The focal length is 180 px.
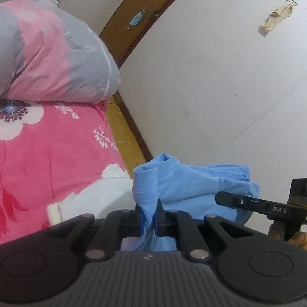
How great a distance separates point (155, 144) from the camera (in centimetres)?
146.5

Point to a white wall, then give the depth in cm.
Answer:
(217, 82), 104.0 cm

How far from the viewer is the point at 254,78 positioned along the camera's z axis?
0.862 metres

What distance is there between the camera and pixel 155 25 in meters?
1.360

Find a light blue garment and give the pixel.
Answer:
[184, 183]

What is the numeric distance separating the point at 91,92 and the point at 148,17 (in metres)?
1.367

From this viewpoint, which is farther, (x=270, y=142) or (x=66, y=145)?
(x=270, y=142)

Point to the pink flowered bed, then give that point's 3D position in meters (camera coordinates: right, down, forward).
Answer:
(28, 156), at (-0.319, 0.004, 0.366)

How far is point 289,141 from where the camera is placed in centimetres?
74.8

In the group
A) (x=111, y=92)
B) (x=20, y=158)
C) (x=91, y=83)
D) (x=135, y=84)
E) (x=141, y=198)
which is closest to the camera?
(x=141, y=198)

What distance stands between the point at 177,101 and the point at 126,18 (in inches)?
54.88

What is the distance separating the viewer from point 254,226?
902 mm

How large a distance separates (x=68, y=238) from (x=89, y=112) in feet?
1.990

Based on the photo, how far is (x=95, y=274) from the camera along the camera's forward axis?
0.045m

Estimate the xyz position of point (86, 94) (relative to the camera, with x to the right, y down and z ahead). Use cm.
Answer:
(-24.3, -21.6, 58.2)

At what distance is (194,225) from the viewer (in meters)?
0.084

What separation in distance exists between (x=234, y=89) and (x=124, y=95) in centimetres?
113.0

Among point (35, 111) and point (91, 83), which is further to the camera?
point (91, 83)

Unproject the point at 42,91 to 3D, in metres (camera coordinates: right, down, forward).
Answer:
(-0.350, -0.203, 0.453)

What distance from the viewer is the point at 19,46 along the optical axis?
0.291 m

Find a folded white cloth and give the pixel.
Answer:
(99, 195)
